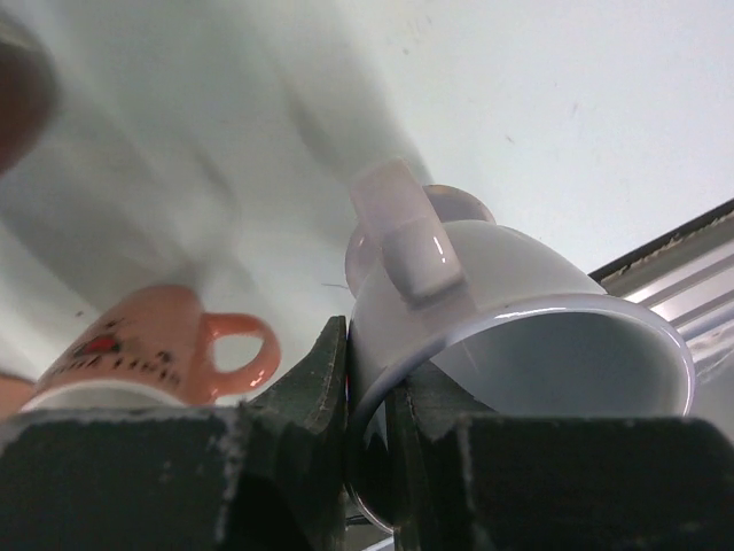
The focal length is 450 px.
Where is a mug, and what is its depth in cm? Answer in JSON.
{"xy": [143, 356], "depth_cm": 16.7}
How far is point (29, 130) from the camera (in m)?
0.19
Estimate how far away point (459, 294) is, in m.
0.09
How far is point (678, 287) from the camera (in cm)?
28.5
